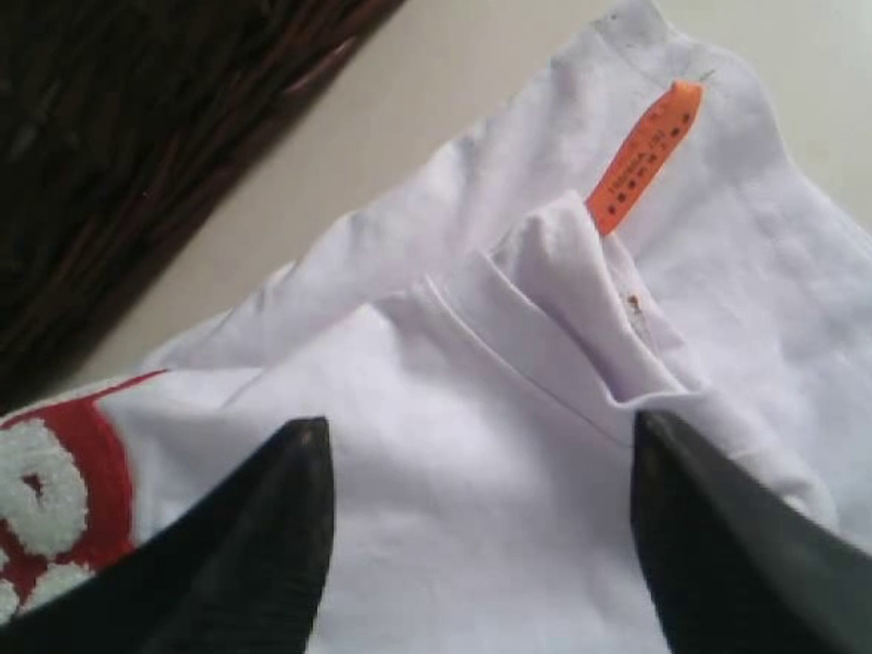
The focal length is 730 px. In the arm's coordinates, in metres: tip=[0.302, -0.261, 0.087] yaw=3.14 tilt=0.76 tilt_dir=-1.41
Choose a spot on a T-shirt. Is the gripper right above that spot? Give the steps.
T-shirt: pixel (445, 453)
Going straight down, the gripper lands at: (525, 507)
Offset right in the picture ≈ -0.021 m
Offset up in the picture ≈ 0.014 m
Picture right, in the arm's axes = (cos(yaw), sin(yaw)) = (cos(3.14), sin(3.14)) = (-1.000, 0.002)
Picture up, in the arm's axes = (-sin(yaw), cos(yaw)) = (-0.002, -1.000)
Move = offset right × picture right + offset up × picture up = -0.021 × (-1.000, 0.002) + 0.014 × (-0.002, -1.000) = (0.021, -0.014) m
Target = tip + move = (0.302, -0.261) + (0.021, -0.014) = (0.323, -0.275) m
Distance to move = √(0.021² + (-0.014)²) = 0.025 m
Lined up (within 0.02 m)? 0.025 ≥ 0.02, so no
